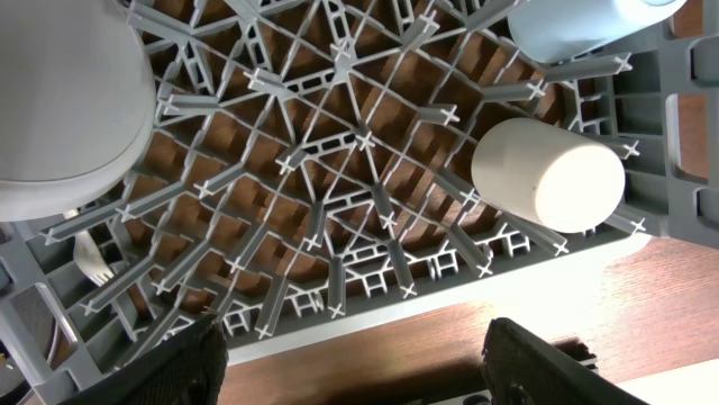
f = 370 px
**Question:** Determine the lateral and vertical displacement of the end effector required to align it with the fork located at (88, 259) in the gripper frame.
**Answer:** left 0.225 metres, down 0.098 metres

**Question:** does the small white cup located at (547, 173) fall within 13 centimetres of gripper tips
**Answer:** no

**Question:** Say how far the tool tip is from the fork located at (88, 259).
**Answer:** 0.304 metres

